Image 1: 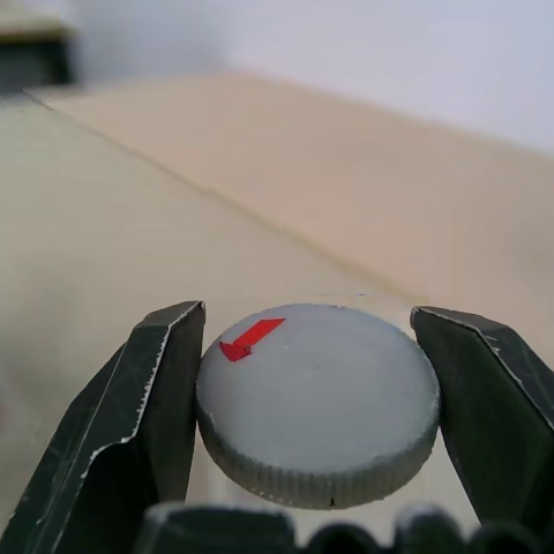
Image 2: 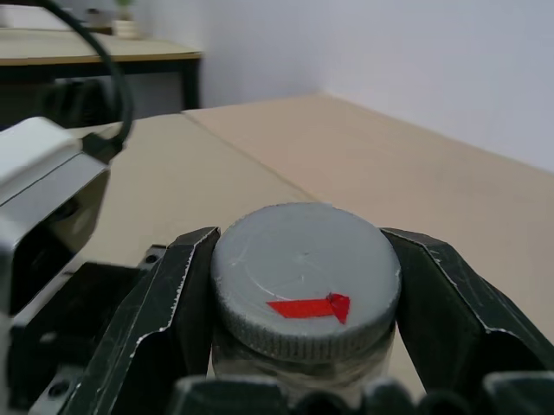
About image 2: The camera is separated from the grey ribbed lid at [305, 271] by 79 millimetres.
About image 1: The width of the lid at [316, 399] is 43 millimetres.
